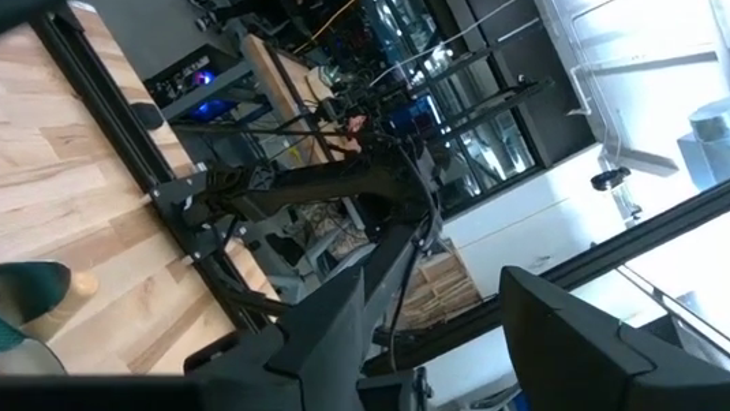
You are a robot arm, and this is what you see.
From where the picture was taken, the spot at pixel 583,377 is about 7 centimetres away.
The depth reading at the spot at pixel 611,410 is 6 centimetres.
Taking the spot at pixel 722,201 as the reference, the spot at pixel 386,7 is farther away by 373 centimetres.
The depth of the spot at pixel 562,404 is 7 centimetres.
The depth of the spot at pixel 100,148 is 75 centimetres.
